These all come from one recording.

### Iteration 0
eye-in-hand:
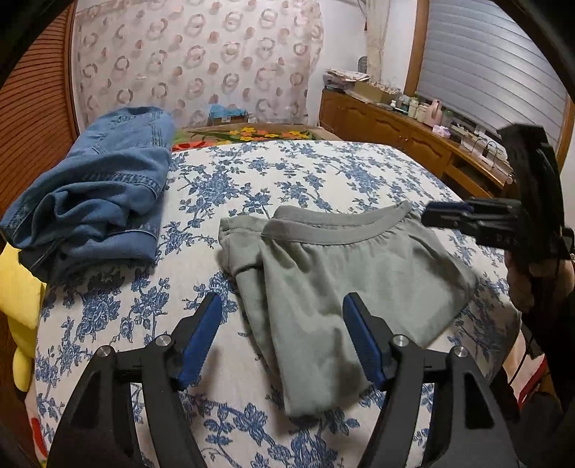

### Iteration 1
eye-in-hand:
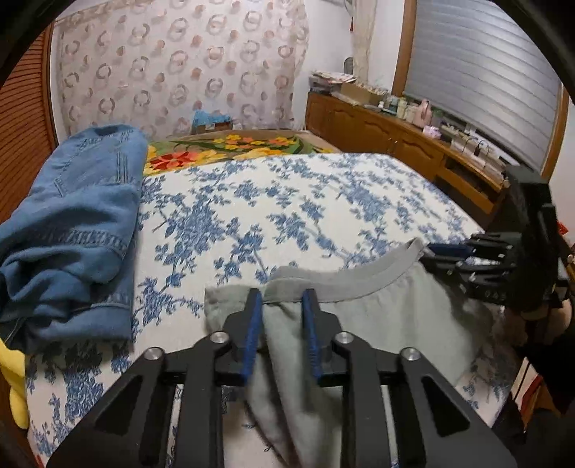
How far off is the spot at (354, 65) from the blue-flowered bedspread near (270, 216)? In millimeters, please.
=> About 2240 mm.
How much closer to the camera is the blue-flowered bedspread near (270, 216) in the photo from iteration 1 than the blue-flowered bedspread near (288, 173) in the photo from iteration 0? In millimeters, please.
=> 63 mm.
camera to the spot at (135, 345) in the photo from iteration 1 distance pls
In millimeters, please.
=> About 123 mm.
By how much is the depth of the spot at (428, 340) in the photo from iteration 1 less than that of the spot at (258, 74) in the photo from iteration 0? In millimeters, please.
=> 1456 mm.
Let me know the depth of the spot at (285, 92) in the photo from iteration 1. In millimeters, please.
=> About 1787 mm.
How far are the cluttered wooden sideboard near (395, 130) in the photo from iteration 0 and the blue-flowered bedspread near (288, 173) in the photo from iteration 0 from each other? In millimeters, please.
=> About 1507 mm.
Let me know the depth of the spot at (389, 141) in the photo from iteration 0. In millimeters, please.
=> About 1424 mm.
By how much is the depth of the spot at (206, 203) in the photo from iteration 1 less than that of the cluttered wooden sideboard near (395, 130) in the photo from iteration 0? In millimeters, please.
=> 1088 mm.
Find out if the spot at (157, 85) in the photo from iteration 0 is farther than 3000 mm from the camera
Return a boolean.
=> False
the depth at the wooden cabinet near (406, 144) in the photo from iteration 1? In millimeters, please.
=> About 1219 mm.
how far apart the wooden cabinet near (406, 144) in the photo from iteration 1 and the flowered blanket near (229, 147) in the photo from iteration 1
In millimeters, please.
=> About 1132 mm.
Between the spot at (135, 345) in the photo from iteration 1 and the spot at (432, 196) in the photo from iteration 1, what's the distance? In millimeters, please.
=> About 480 mm.
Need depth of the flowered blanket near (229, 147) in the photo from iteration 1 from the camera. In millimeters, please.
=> About 1091 mm.
